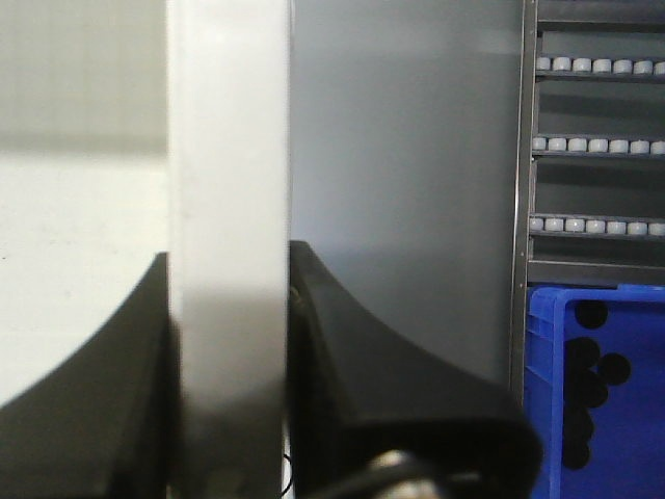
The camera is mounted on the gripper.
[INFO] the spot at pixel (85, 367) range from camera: 69 millimetres
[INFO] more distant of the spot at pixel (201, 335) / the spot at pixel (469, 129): the spot at pixel (469, 129)
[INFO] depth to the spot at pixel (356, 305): 90 millimetres
